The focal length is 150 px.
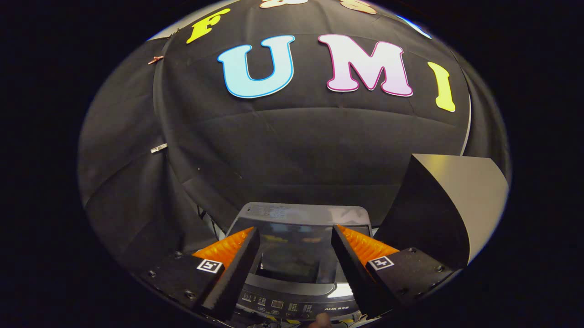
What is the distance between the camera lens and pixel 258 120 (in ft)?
1.667

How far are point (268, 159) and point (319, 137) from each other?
0.224 metres

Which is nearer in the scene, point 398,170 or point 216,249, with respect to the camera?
point 216,249

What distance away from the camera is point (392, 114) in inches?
17.22

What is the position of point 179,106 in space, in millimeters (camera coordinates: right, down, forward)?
(-560, -348, 486)

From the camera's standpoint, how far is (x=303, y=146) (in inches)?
21.40

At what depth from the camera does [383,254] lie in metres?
0.080

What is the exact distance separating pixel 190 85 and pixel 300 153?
62.2 centimetres

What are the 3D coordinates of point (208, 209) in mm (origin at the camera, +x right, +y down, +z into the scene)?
(-445, 231, 648)

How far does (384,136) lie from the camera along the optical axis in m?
0.486

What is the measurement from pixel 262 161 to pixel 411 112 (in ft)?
2.160

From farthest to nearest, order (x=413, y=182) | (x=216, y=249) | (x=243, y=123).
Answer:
(x=243, y=123), (x=413, y=182), (x=216, y=249)

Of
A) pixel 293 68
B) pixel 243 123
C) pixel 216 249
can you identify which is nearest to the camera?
pixel 216 249

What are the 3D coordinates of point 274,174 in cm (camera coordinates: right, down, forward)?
(-8.7, 2.2, 62.0)

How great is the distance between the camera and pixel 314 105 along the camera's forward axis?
46.5 cm

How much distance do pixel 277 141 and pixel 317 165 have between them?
18.6 centimetres

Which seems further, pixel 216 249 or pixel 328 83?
pixel 328 83

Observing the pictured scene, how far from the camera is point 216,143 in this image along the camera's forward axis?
0.571 meters

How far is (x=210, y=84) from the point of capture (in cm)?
43.5

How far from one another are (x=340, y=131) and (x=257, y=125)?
30.2cm

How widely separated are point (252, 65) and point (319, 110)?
0.319 meters

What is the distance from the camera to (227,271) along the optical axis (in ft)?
0.218

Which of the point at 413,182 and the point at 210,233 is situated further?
the point at 210,233
